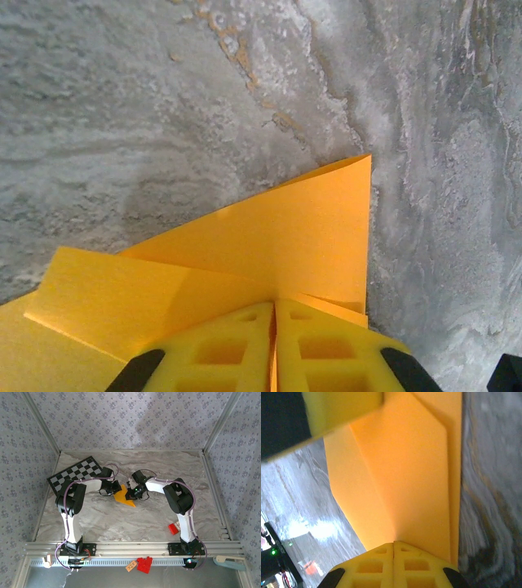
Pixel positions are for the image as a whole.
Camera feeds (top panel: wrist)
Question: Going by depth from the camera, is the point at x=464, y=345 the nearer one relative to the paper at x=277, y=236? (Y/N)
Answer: N

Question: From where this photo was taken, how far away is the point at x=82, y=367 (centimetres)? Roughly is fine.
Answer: approximately 6 cm

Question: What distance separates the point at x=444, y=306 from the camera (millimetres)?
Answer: approximately 170 mm

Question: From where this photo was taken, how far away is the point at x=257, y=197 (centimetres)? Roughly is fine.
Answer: approximately 7 cm

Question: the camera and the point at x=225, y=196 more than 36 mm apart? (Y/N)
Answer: Y

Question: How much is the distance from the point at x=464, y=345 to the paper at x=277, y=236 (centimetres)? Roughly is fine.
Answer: approximately 21 cm

